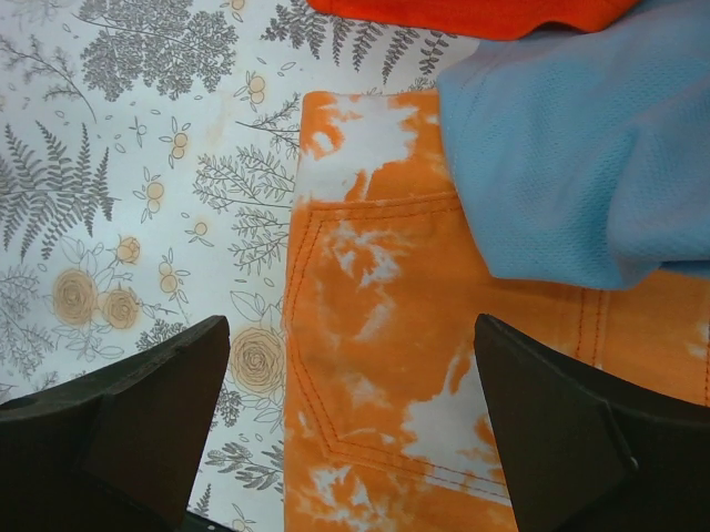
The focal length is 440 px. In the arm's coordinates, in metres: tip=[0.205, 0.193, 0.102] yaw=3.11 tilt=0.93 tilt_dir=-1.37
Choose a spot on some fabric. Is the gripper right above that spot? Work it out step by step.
Fabric: at (578, 135)
Where the gripper would land: (393, 313)
Error right in the image ≈ 0.077 m
Error up in the image ≈ 0.067 m
Image right, in the arm's axes = (cos(yaw), sin(yaw)) = (cos(3.11), sin(3.11)) = (-1.000, 0.032)
Image up, in the arm's axes = (-sin(yaw), cos(yaw)) = (-0.032, -1.000)
Move = error right × image right + error up × image up = 0.077 × (-1.000, 0.032) + 0.067 × (-0.032, -1.000) = (-0.079, -0.065) m
New position = tip + move = (0.205, 0.193) + (-0.079, -0.065) = (0.126, 0.128) m
Distance to move = √((-0.079)² + (-0.065)²) = 0.102 m
Lined up (within 0.02 m)? 0.102 ≥ 0.02, so no
